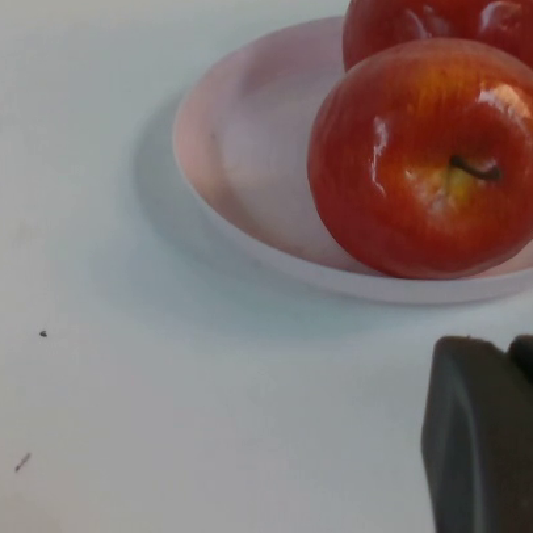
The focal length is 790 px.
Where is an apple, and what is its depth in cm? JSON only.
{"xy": [437, 145], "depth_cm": 24.4}
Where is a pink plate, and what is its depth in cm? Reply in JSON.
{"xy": [244, 118], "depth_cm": 36.8}
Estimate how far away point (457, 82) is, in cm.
24.3
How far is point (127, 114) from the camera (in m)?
0.381
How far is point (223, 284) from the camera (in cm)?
29.4
